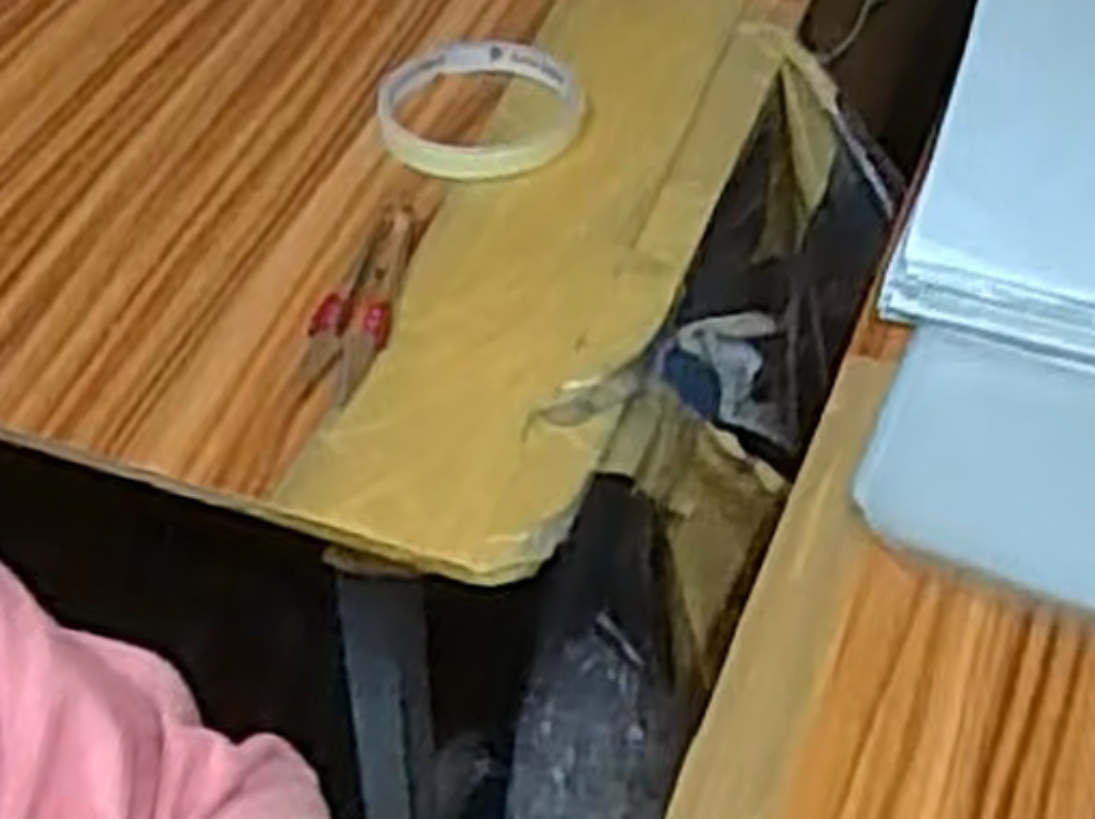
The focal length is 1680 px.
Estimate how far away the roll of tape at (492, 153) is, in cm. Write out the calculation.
Edge pixels: (373, 111), (585, 111)
Physical span ≈ 8.8 cm
Span in the image = 585 - 373 = 212 px
Depth = focal length · physical span / span in the image = 1680 · 8.8 / 212 = 69.7 cm
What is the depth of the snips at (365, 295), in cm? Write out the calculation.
Edge pixels: (421, 218), (308, 391)
Physical span ≈ 7.6 cm
Span in the image = √((421 - 308)² + (391 - 218)²) = 207 px
Depth = focal length · physical span / span in the image = 1680 · 7.6 / 207 = 61.7 cm
